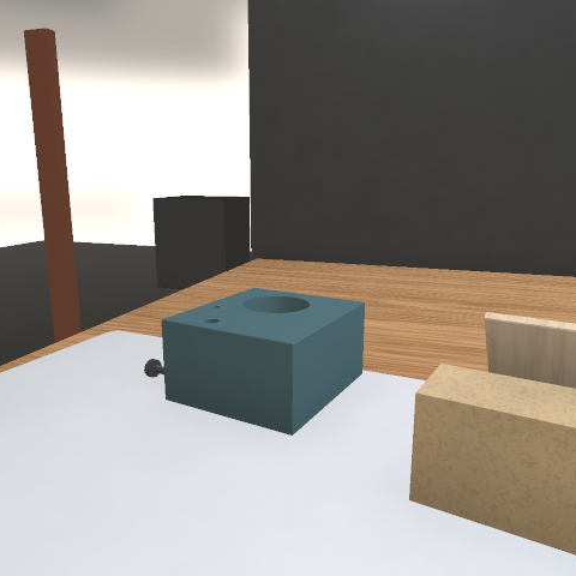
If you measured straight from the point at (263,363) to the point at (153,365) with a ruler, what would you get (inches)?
4.9
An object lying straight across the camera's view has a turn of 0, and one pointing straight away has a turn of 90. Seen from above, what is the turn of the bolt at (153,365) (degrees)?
30
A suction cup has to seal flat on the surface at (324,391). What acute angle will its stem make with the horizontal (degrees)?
0
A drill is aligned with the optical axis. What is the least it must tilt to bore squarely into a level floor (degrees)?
77
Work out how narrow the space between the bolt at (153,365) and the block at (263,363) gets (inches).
0.6
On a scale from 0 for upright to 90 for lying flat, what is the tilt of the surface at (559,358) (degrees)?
36
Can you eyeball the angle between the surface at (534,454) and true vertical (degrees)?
0
